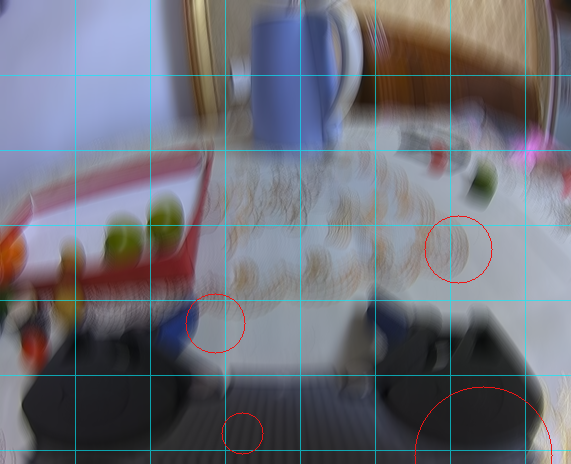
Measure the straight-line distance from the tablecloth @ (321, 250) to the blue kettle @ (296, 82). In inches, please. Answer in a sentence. Taking depth into account, the tablecloth @ (321, 250) and the blue kettle @ (296, 82) are 9.8 inches apart.
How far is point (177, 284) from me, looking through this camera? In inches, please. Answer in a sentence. From the lens, point (177, 284) is about 6.9 inches away.
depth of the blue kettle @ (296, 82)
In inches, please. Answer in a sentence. The blue kettle @ (296, 82) lies at roughly 12.5 inches from the camera.
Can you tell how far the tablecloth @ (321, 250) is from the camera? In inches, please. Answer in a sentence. Relative to the camera, the tablecloth @ (321, 250) sits at a depth of 7.9 inches.
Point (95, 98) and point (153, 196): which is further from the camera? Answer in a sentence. Looking at point (95, 98) and point (153, 196), the one further back is point (95, 98).
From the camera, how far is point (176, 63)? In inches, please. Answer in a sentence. The distance between the lens and point (176, 63) is 28.7 inches.
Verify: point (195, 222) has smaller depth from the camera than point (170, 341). No.
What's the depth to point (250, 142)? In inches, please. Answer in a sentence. Relative to the camera, point (250, 142) sits at a depth of 17.5 inches.
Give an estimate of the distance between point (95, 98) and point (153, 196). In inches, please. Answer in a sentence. The distance separating point (95, 98) and point (153, 196) is roughly 31.4 inches.
